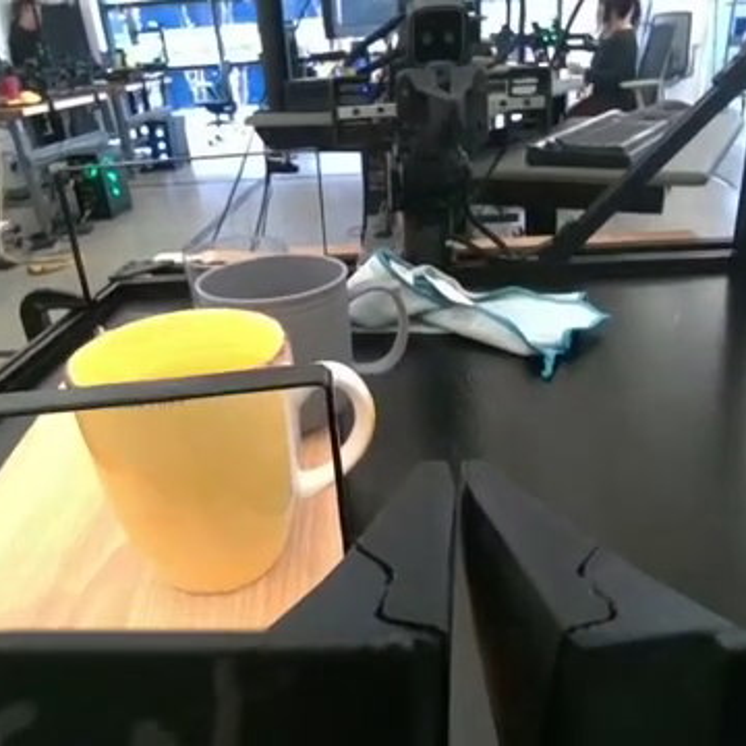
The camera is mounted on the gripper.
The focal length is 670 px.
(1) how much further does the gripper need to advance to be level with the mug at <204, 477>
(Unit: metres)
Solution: about 0.126 metres
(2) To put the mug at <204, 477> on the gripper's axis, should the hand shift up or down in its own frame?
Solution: down
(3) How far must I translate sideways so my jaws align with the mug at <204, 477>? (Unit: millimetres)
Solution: 82 millimetres left
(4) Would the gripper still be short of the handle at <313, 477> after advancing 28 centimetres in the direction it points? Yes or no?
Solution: no
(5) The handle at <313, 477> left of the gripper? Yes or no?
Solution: yes
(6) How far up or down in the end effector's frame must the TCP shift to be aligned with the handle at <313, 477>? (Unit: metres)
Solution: 0.090 metres down
